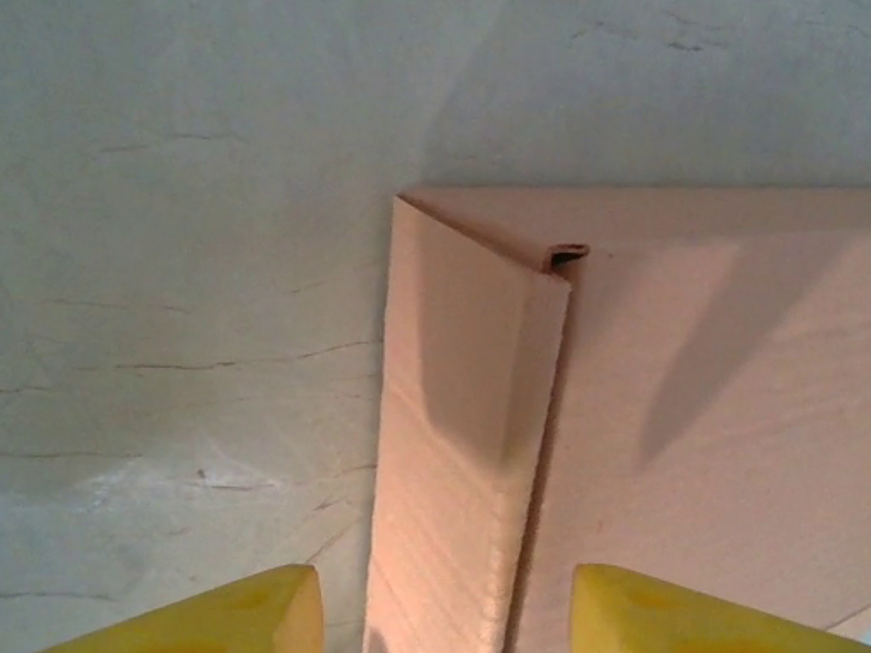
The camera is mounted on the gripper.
L/R of the box located at (722, 394) w.r.t. gripper	right
